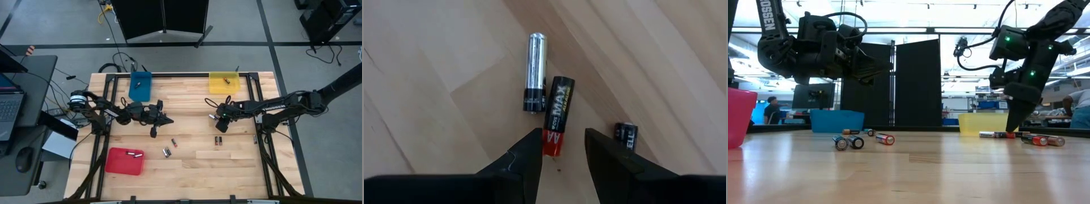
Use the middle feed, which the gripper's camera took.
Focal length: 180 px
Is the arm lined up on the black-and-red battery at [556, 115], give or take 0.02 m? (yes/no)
yes

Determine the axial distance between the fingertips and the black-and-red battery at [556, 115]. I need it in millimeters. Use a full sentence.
Projected onto the approach axis, the distance from the fingertips to the black-and-red battery at [556, 115] comes to 9 mm.

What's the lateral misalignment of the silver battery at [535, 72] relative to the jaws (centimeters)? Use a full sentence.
Measured sideways from the fingers, the position of the silver battery at [535, 72] is 1.8 cm to the left.

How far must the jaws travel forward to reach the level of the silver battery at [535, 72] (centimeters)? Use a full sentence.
To be level with the silver battery at [535, 72], the gripper must still advance 2.0 cm.

